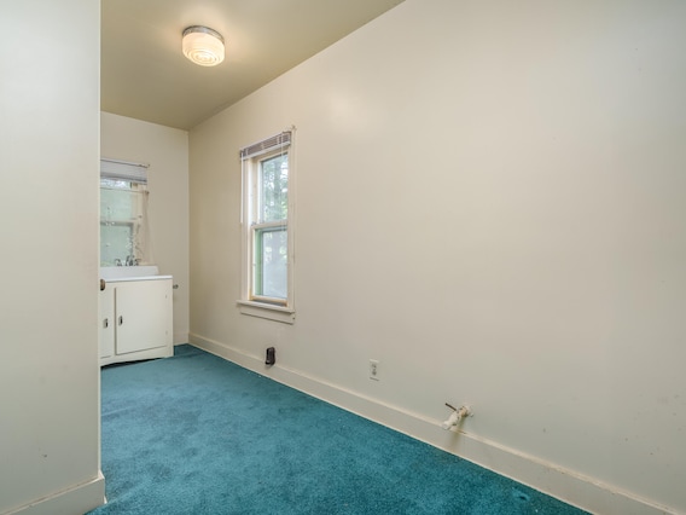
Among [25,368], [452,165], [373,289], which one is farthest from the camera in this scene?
[373,289]

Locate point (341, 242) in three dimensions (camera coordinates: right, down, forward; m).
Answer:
(-0.02, -0.10, 2.39)

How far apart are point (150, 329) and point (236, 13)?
2871 millimetres

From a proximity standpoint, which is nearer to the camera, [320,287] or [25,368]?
[25,368]

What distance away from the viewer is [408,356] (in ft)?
6.68

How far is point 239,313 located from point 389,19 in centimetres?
266

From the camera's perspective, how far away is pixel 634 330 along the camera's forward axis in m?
1.38

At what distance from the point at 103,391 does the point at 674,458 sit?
131 inches

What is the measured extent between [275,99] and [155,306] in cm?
233

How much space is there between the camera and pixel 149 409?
2.27 meters

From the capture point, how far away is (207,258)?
3793 millimetres

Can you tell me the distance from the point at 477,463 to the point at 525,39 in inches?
80.6

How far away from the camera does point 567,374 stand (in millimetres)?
1519

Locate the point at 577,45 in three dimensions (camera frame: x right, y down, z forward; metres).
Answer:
(0.99, -0.90, 1.50)

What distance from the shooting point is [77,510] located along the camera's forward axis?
1.33 meters

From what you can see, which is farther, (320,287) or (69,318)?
(320,287)

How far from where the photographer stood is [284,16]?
213cm

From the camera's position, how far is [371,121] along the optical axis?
2219 mm

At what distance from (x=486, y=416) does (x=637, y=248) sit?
100 cm

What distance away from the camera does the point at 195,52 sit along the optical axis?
7.47 feet

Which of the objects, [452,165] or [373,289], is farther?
[373,289]

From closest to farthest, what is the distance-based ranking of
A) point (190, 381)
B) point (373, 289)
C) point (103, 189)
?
point (373, 289)
point (190, 381)
point (103, 189)

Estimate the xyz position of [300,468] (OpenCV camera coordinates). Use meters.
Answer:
(-0.21, 1.03, 1.66)
